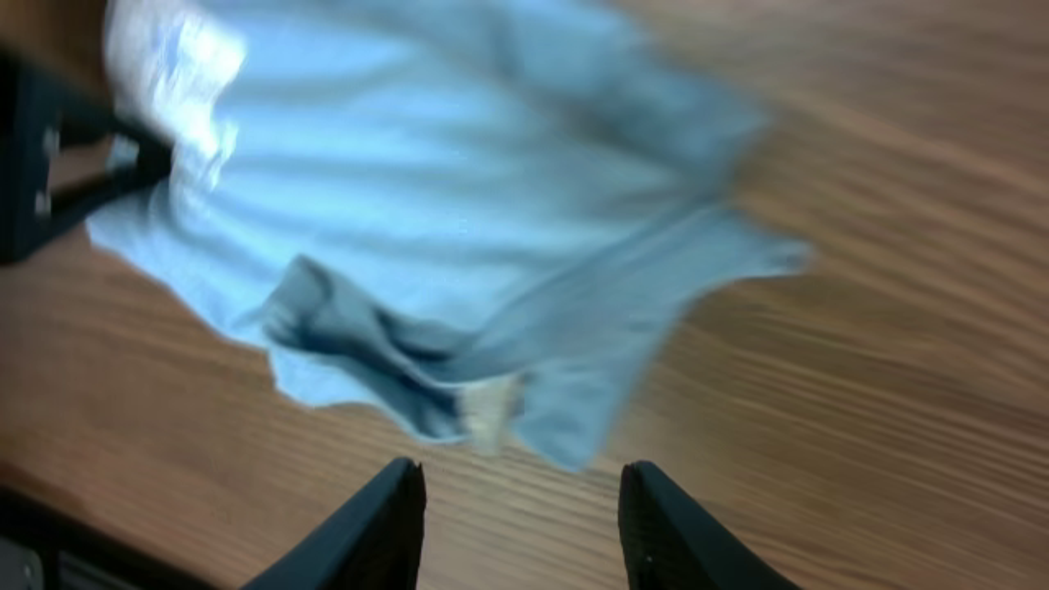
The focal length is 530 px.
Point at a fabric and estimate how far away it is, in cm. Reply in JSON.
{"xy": [443, 220], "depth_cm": 20.1}
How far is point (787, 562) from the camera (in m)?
0.233
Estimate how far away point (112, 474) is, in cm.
32.5
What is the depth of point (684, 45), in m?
0.181
